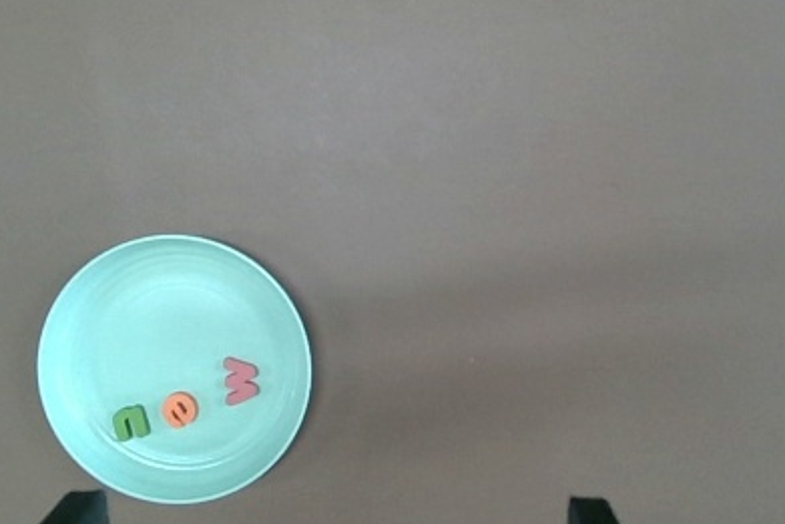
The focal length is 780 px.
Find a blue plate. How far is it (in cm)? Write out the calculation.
Location: (175, 356)
Edges: (39, 369), (310, 369)
Size in pixels = 310 − 39 = 271 px
Physical size ≈ 19.9 cm
Depth = focal length × physical size ÷ size in pixels = 780 × 19.9 ÷ 271 = 57.3 cm
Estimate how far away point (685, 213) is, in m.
0.583
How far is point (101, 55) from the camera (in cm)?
57.4
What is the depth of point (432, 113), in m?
0.577
